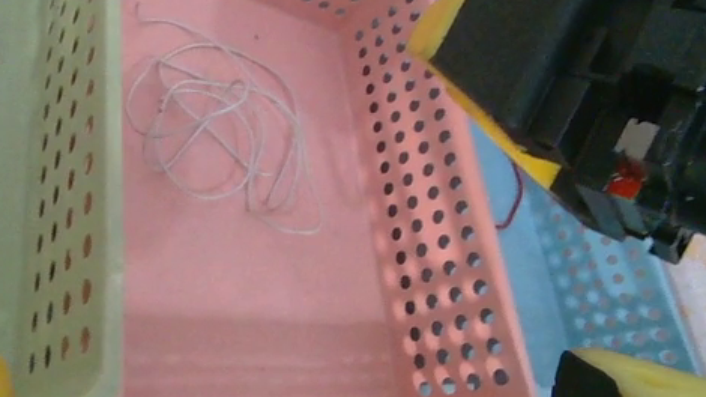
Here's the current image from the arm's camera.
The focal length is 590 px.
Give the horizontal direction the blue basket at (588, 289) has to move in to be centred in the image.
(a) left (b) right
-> a
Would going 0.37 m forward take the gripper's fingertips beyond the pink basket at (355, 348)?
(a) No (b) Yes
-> b
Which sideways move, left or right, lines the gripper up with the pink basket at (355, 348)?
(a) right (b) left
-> a
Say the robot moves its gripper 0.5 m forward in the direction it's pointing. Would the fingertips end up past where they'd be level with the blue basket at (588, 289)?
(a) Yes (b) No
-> a
